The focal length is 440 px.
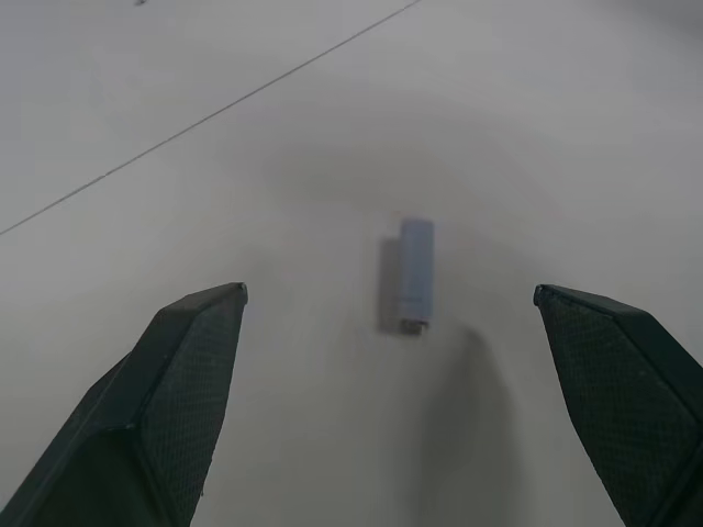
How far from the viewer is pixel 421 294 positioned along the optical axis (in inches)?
4.64

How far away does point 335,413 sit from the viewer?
0.10 metres

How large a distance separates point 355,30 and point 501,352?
159 millimetres

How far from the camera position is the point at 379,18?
200 millimetres

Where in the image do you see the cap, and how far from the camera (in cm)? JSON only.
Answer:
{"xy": [416, 272], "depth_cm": 12.2}

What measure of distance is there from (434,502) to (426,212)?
0.260 feet

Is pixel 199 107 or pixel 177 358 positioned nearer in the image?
pixel 177 358

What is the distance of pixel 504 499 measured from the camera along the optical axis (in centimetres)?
9.1

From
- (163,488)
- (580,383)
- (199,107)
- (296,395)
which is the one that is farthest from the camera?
(199,107)

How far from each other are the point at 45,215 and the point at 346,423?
0.12 meters

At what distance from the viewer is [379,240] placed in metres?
0.13

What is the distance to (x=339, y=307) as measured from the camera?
0.12 meters

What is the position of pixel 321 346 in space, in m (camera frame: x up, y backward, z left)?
(-0.021, -0.111, 0.008)

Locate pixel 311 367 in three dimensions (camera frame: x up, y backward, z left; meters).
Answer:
(-0.025, -0.107, 0.010)

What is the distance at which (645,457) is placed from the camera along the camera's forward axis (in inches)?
2.49

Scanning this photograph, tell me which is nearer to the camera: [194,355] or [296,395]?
[194,355]

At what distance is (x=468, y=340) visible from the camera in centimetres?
11.1
